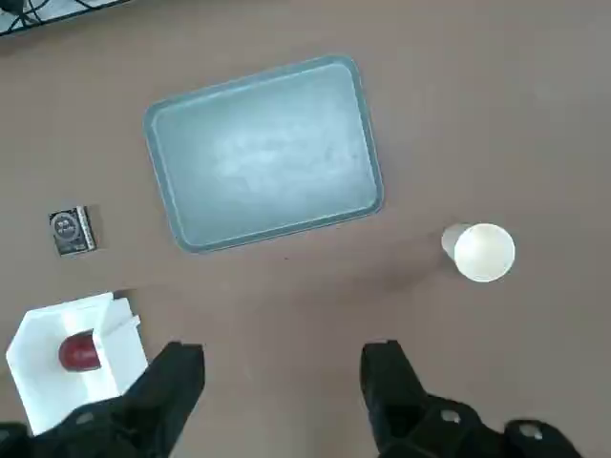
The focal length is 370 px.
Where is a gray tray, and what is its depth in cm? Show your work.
Pixel: (262, 156)
Opposite edges: (159, 182), (371, 129)
Size in pixels = √((371 - 159)² + (182 - 129)²) = 219 px
Real size ≈ 35.4 cm
Distance = focal length · real size / size in pixels = 370 · 35.4 / 219 = 59.8 cm
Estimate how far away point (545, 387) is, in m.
0.609
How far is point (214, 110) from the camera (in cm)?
58.7
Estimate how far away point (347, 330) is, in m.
0.620
